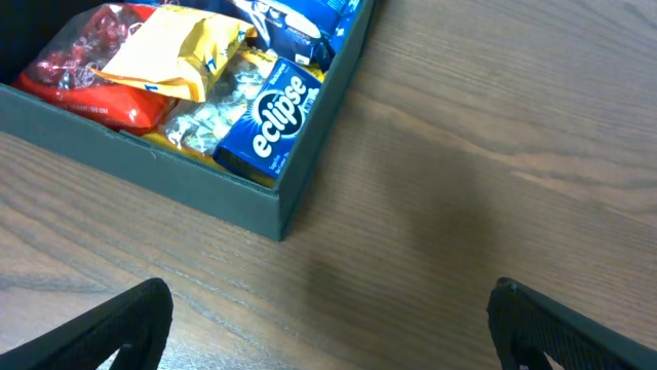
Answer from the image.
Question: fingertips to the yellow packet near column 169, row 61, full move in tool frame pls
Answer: left: 83 mm / up: 57 mm / forward: 114 mm

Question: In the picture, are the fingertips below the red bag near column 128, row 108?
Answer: yes

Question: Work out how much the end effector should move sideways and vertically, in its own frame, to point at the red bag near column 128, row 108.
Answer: left: 111 mm / up: 32 mm

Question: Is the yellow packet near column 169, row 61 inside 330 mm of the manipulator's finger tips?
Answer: yes

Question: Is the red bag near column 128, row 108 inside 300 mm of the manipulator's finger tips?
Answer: yes

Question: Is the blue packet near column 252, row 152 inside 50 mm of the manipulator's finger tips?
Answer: no

